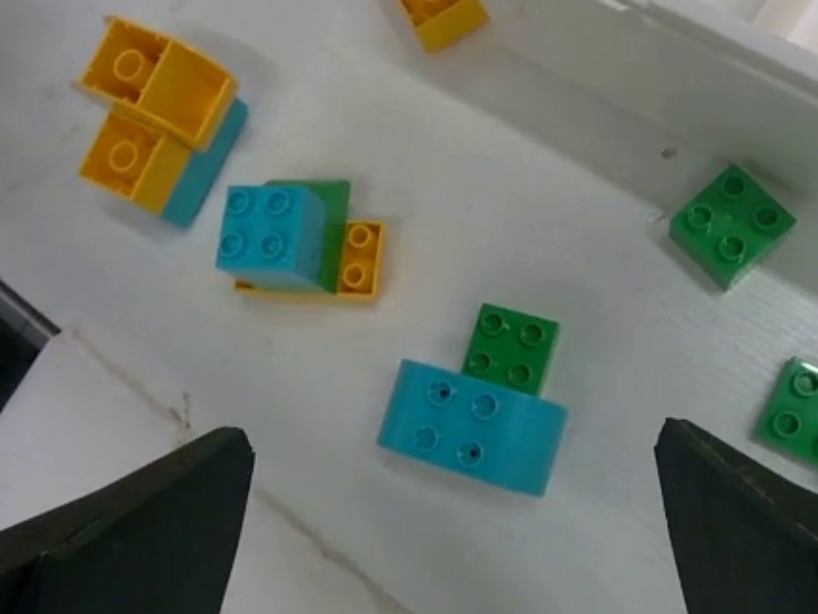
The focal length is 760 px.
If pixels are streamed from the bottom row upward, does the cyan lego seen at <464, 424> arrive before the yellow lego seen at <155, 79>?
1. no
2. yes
2
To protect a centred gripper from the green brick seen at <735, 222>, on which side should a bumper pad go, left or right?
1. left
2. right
2
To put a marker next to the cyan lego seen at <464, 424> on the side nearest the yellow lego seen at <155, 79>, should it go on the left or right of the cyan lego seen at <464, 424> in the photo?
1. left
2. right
1
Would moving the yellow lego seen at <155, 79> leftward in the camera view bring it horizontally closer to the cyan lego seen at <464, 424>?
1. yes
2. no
2
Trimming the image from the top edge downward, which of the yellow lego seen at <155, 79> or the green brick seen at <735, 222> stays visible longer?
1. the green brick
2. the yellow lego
1
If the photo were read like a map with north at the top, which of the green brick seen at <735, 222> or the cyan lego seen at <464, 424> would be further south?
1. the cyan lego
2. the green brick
1
